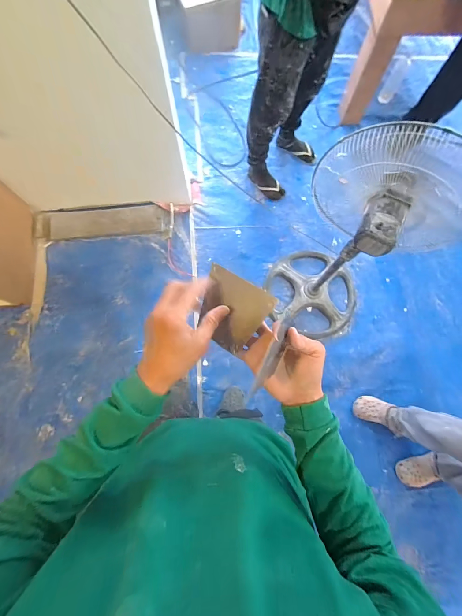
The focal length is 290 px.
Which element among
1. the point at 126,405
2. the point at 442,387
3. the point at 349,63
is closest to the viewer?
the point at 126,405

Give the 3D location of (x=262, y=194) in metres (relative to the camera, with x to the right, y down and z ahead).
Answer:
(0.181, -0.662, 1.676)

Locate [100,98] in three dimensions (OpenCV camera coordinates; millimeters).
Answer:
(-623, -997, 1376)

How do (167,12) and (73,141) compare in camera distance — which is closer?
(73,141)

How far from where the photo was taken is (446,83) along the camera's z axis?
139.6 centimetres

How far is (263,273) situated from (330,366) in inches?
23.45

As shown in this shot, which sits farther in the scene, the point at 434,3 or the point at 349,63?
the point at 349,63

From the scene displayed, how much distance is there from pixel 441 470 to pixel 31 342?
2.016m

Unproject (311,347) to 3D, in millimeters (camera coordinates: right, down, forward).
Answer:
(99, 49, 357)

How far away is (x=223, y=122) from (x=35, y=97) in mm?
964

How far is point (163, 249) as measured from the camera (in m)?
1.578

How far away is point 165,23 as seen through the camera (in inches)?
78.46

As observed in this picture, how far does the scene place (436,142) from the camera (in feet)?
5.145

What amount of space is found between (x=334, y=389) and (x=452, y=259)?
3.159 feet

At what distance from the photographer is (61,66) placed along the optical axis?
1.284 m

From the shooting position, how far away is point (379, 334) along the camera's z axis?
148.9cm

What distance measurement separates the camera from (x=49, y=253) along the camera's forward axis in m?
1.547

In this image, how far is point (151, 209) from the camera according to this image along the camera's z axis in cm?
161.9

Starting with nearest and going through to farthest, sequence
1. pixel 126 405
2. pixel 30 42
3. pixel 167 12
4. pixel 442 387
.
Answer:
pixel 126 405 < pixel 30 42 < pixel 442 387 < pixel 167 12

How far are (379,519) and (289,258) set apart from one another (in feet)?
4.340

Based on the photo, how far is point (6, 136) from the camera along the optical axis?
1.330m

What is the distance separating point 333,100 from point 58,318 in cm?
208.4
